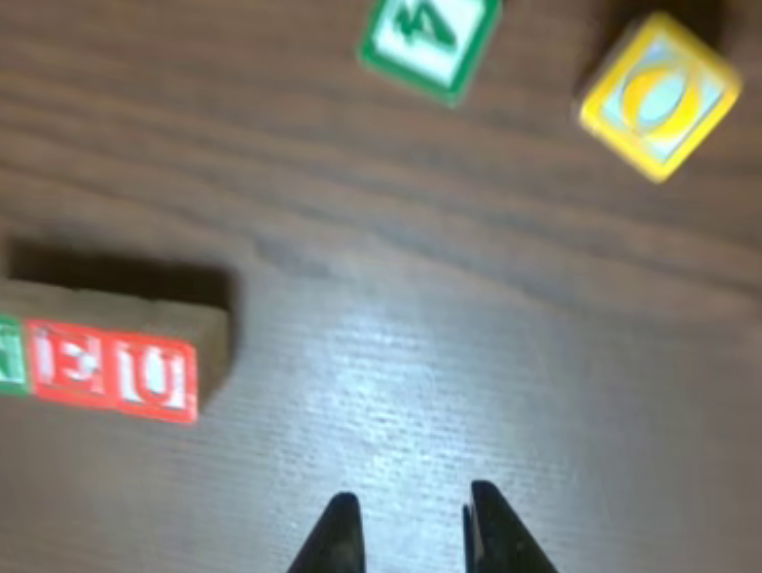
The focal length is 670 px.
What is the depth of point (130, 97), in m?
0.222
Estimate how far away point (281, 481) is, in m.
0.264
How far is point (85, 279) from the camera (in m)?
0.248
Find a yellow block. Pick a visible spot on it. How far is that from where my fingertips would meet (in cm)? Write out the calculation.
Where the fingertips would meet: at (393, 541), depth: about 9.5 cm
Yellow block: at (660, 99), depth: about 16.9 cm
Forward = object depth - fingertip depth = 16.9 - 9.5 = 7.4 cm
Right of the fingertips: about 6.7 cm
Down from the fingertips: about -8.5 cm
Straight-line distance = sqrt(forward^2 + right^2 + down^2) = sqrt(7.4^2 + 6.7^2 + (-8.5)^2) = 13.1 cm
